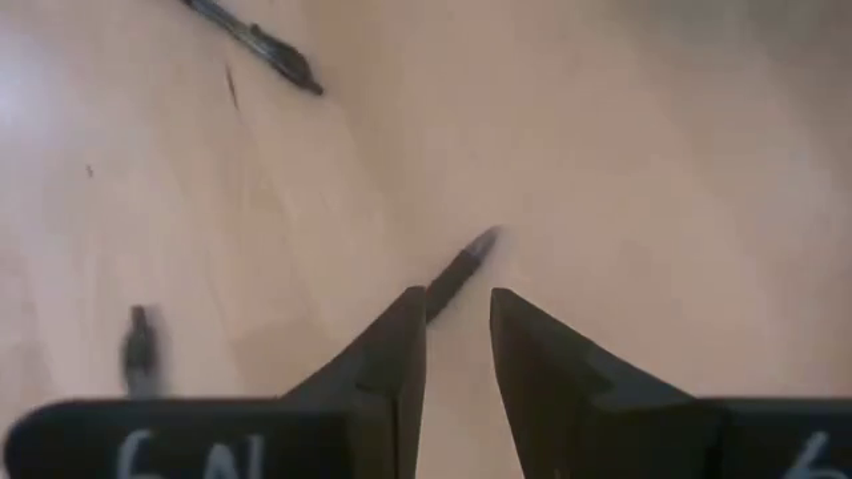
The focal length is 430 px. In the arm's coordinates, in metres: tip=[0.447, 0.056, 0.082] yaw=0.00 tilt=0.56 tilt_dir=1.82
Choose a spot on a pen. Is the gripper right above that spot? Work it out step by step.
Pen: pixel (458, 270)
Where the gripper would land: (478, 313)
Gap right in the image ≈ -0.008 m
Gap up in the image ≈ 0.019 m
Image right, in the arm's axes = (cos(yaw), sin(yaw)) = (cos(0.00), sin(0.00)) = (1.000, 0.000)
Image up, in the arm's axes = (-sin(yaw), cos(yaw)) = (0.000, 1.000)
Move = gap right × image right + gap up × image up = -0.008 × (1.000, 0.000) + 0.019 × (0.000, 1.000) = (-0.008, 0.019) m
Target = tip + move = (0.447, 0.056) + (-0.008, 0.019) = (0.439, 0.075) m
Distance to move = √((-0.008)² + 0.019²) = 0.021 m
Lined up (within 0.02 m)? 0.021 ≥ 0.02, so no
